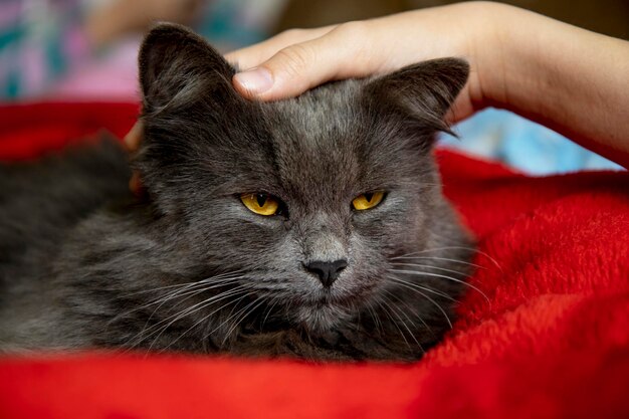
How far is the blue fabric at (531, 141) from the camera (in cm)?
59.7
